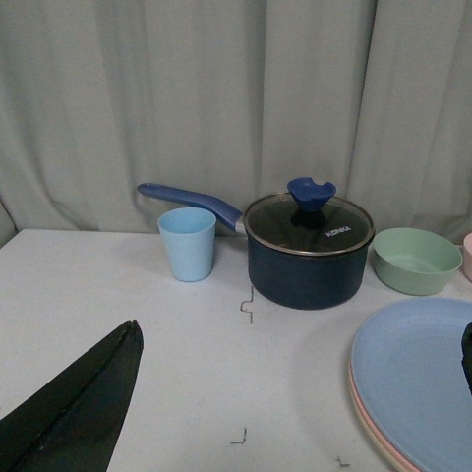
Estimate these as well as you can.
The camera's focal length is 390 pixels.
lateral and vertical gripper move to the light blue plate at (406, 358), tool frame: right by 149 mm, down by 246 mm
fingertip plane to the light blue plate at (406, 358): 221 mm
